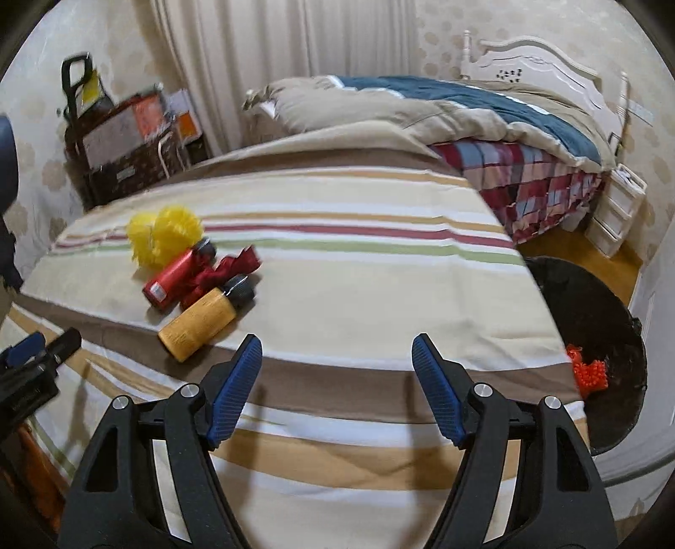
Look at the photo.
**Question:** Give a pixel on the yellow bottle, and its distance along the optical axis in millimetres. If it isn't there, say missing.
**Answer:** (203,325), 137 mm

**Question:** Please tell me the depth of pixel (132,392) as seen from the camera. Answer in millimetres.
**Answer:** 119 mm

**Question:** What distance separates the red bottle from the camera in millimetres? If it isn't there, say missing.
**Answer:** 168 mm

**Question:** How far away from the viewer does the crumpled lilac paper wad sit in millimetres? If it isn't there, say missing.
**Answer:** missing

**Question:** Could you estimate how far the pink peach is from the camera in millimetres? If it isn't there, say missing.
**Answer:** missing

**Question:** How far back from the lens is pixel (230,96) in millimetres?
**Answer:** 1413 mm

